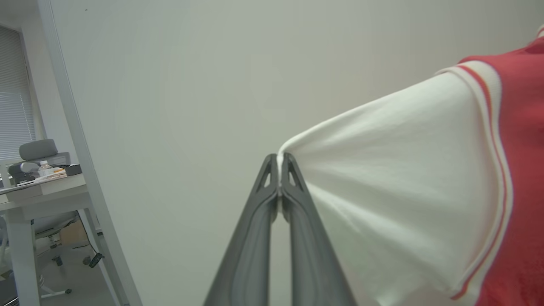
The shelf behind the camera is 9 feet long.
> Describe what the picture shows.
A gripper pinches the white part of a red and white piece of fabric in front of a plain pale surface, with a desk and an office chair in the background on the left.
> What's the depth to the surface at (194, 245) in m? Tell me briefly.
Somewhere near 0.409 meters.
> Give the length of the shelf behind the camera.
9 feet
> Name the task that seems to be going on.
Handling a garment, perhaps lifting or folding it.
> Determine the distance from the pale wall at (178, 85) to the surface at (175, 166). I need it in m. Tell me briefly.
About 0.142 meters apart.
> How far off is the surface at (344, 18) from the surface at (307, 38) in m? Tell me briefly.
It's about 0.067 meters.
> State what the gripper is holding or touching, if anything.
The gripper is pinching the white part of a red and white garment.
